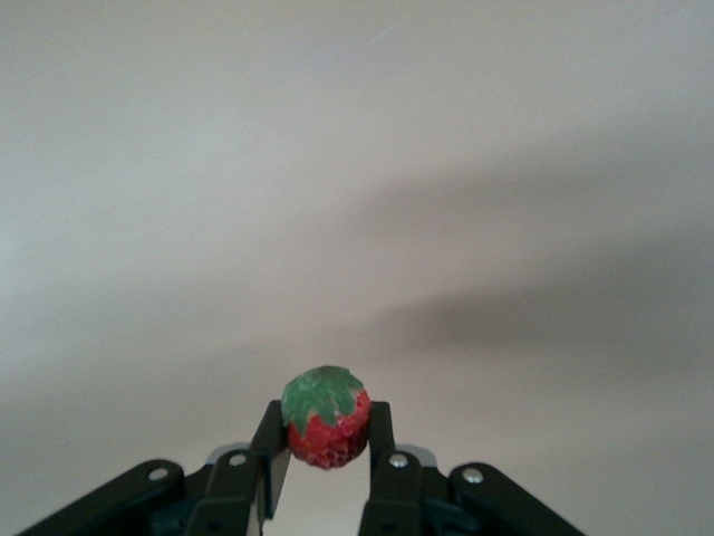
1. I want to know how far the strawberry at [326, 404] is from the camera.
13.9 centimeters
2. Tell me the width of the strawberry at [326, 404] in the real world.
2.8 centimeters
